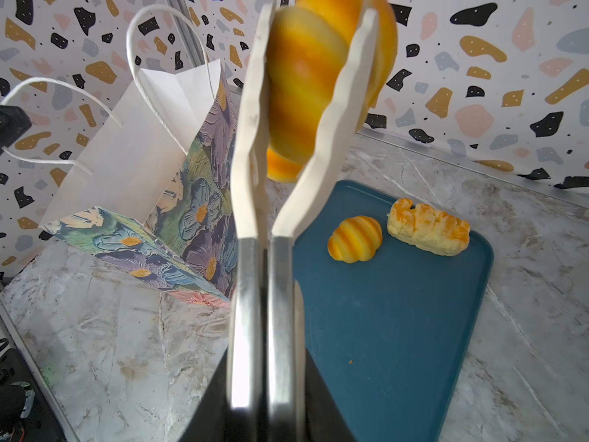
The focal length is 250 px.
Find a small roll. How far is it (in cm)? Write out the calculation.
Pixel: (355, 239)
Opposite edges: (328, 243), (382, 235)
Size in the image = sqrt((382 - 328)^2 + (243 - 235)^2) = 55 px
Real size ≈ 8.4 cm
Distance from the camera = focal length * real size / size in the image = 250 * 8.4 / 55 = 38.2 cm
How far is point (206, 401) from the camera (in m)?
0.069
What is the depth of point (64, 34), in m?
0.503
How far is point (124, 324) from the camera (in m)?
0.441
